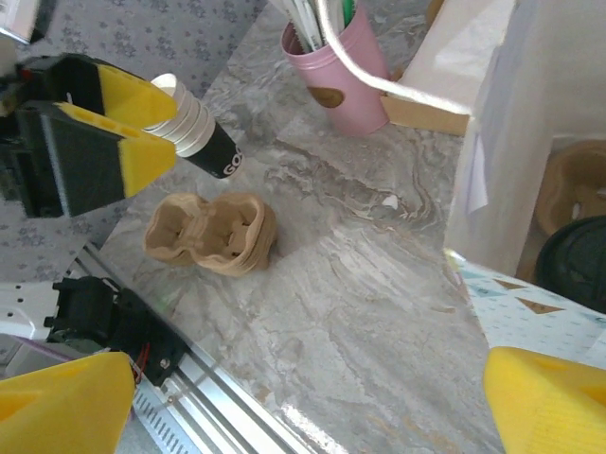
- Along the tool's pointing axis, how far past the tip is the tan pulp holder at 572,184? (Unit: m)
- 0.263 m.
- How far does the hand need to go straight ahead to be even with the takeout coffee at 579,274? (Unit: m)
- 0.118 m.
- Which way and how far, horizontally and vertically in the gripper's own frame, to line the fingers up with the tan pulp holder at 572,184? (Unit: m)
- Right 0.256 m, down 0.040 m.
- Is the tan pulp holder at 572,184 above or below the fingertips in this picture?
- Above.
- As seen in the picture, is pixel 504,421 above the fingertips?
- No.
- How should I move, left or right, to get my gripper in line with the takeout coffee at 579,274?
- Right.
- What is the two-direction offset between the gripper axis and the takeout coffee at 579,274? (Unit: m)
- Right 0.166 m, down 0.048 m.
